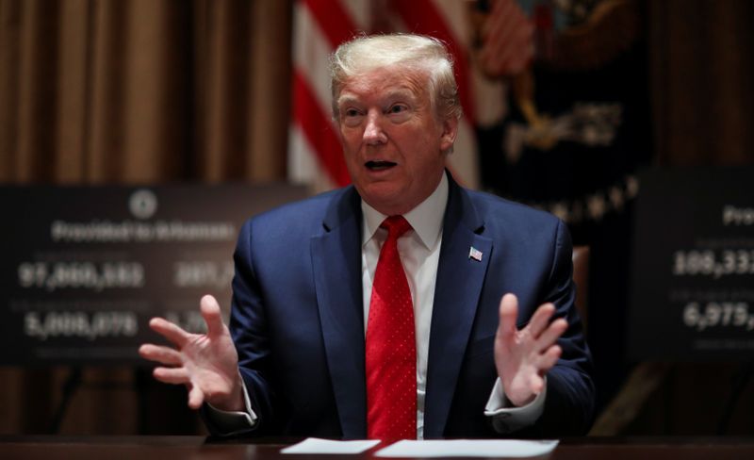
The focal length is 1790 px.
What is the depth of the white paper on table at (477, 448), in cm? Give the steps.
Endpoints: (381, 448), (555, 448)
Real size ~ 29.6 cm
Apparent size = 555 - 381 = 174 px
Depth = focal length * real size / apparent size = 1790 * 29.6 / 174 = 304.5 cm
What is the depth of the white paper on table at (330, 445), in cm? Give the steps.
Endpoints: (280, 453), (380, 441)
Real size ~ 17.7 cm
Apparent size = sqrt((380 - 280)**2 + (453 - 441)**2) = 101 px
Depth = focal length * real size / apparent size = 1790 * 17.7 / 101 = 313.7 cm
